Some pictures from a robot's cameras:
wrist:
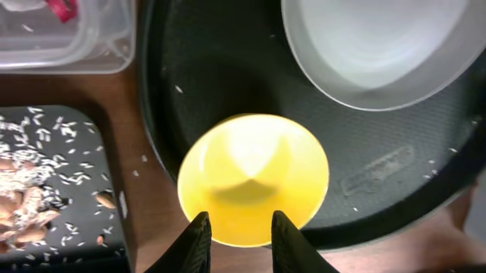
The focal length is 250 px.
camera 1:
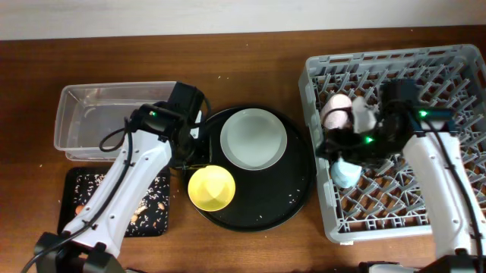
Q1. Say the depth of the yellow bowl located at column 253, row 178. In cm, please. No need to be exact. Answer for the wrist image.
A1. 24 cm

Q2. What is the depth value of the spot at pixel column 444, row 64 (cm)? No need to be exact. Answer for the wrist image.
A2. 22 cm

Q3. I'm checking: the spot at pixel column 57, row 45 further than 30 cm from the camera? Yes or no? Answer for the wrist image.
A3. no

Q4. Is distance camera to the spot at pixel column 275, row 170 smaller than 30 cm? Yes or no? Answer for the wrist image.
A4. yes

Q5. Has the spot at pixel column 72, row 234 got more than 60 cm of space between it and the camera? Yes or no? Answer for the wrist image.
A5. no

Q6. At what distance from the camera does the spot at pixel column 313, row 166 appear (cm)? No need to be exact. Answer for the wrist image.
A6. 21 cm

